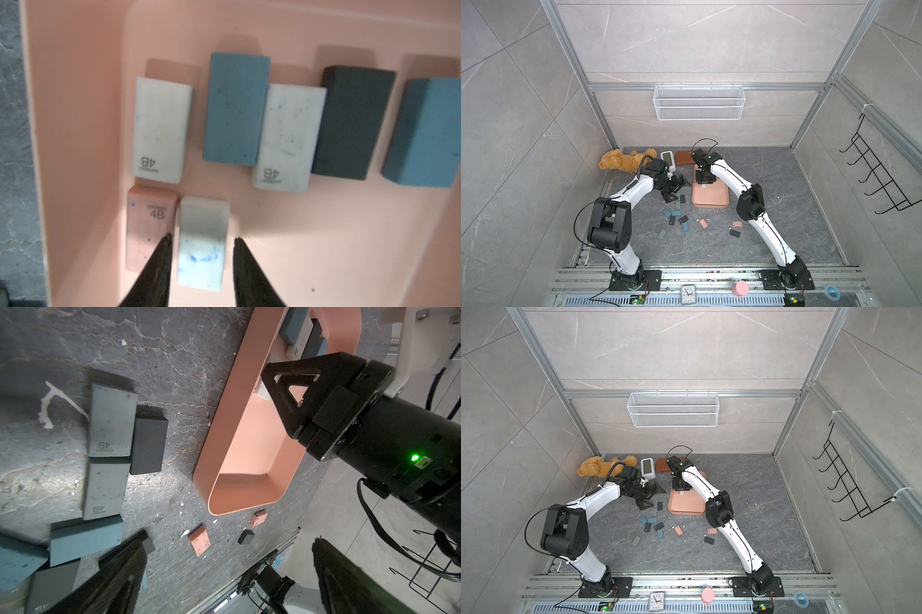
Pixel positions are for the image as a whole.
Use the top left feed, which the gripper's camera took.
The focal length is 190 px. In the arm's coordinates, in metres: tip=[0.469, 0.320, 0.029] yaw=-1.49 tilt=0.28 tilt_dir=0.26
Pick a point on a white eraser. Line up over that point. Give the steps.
White eraser: pixel (202, 250)
Spot straight below the gripper: (206, 244)
Gap right in the image: about -0.003 m
Gap up in the image: about -0.004 m
Image right, in the arm's axes = (cos(yaw), sin(yaw)) = (cos(-1.49), sin(-1.49)) = (0.081, -0.997)
Image up, in the arm's axes = (-sin(yaw), cos(yaw)) = (0.997, 0.081)
Move = gap right * image right + gap up * image up = -0.003 * (0.081, -0.997) + (-0.004) * (0.997, 0.081) = (-0.004, 0.003) m
Target = tip + move = (0.469, 0.320) + (-0.004, 0.003) = (0.465, 0.323) m
Distance to move = sqrt((-0.004)^2 + 0.003^2) = 0.005 m
Lined up to begin with (within 0.02 m)? 0.005 < 0.02, so yes
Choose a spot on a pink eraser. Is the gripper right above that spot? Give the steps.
Pink eraser: pixel (149, 227)
Spot straight below the gripper: (206, 244)
Gap right in the image: about -0.031 m
Gap up in the image: about 0.006 m
Image right, in the arm's axes = (cos(yaw), sin(yaw)) = (cos(-1.49), sin(-1.49)) = (0.081, -0.997)
Image up, in the arm's axes = (-sin(yaw), cos(yaw)) = (0.997, 0.081)
Move = gap right * image right + gap up * image up = -0.031 * (0.081, -0.997) + 0.006 * (0.997, 0.081) = (0.003, 0.031) m
Target = tip + move = (0.469, 0.320) + (0.003, 0.031) = (0.472, 0.351) m
Distance to move = sqrt(0.003^2 + 0.031^2) = 0.031 m
Lined up (within 0.02 m)? 0.031 >= 0.02, so no
